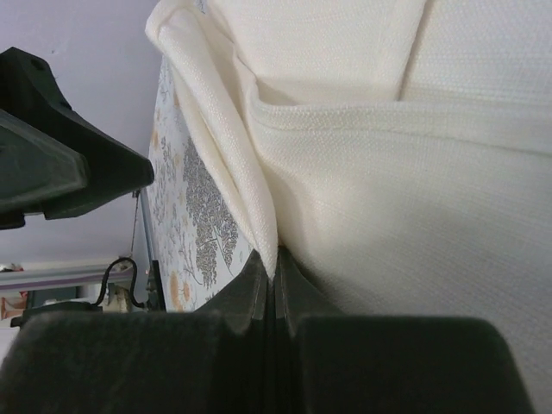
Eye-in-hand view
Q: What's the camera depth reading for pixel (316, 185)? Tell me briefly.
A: In this image, the depth of pixel (316, 185) is roughly 125 millimeters.
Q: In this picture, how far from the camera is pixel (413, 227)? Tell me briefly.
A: In camera coordinates, pixel (413, 227) has a depth of 92 millimeters.
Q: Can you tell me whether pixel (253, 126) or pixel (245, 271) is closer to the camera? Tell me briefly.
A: Of pixel (253, 126) and pixel (245, 271), the one in front from the camera's view is pixel (245, 271).
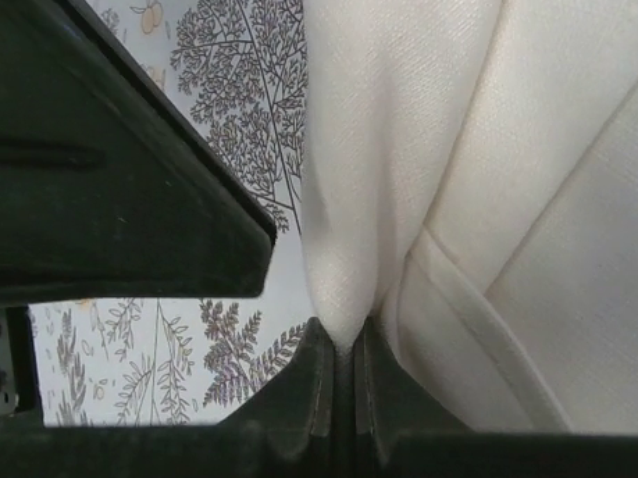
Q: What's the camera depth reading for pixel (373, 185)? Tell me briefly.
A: In this image, the depth of pixel (373, 185) is roughly 124 millimeters.
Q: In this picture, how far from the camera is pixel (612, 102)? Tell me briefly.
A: In camera coordinates, pixel (612, 102) has a depth of 111 millimeters.
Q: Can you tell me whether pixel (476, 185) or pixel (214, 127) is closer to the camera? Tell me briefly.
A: Of pixel (476, 185) and pixel (214, 127), the one in front from the camera's view is pixel (476, 185).
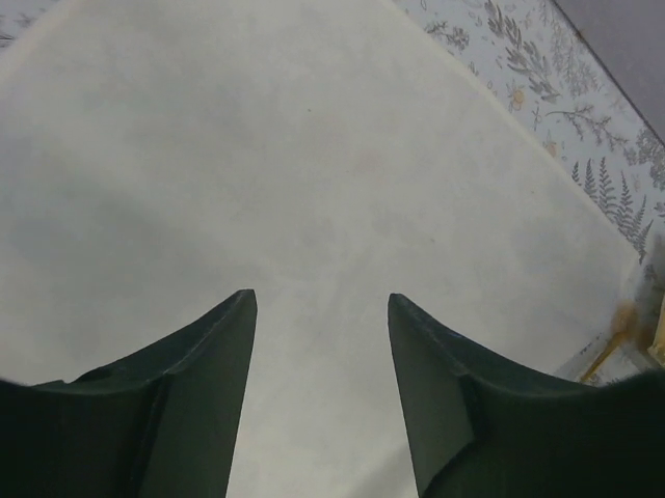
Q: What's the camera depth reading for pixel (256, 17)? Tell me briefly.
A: In this image, the depth of pixel (256, 17) is roughly 268 millimeters.
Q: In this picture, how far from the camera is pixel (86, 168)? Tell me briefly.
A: In camera coordinates, pixel (86, 168) has a depth of 235 millimeters.
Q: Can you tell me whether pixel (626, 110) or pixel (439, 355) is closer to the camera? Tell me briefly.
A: Of pixel (626, 110) and pixel (439, 355), the one in front from the camera's view is pixel (439, 355).
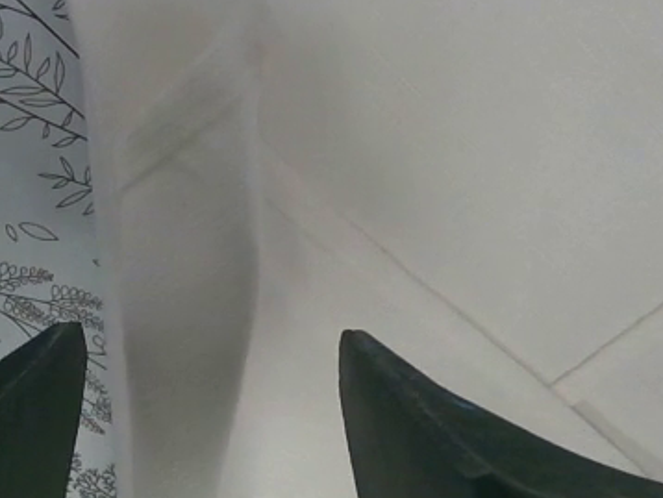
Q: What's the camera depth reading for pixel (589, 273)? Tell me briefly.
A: In this image, the depth of pixel (589, 273) is roughly 190 millimeters.
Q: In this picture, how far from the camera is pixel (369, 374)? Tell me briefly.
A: In camera coordinates, pixel (369, 374) has a depth of 122 millimeters.
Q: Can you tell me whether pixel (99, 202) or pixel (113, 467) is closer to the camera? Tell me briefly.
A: Of pixel (99, 202) and pixel (113, 467), the one in front from the camera's view is pixel (99, 202).
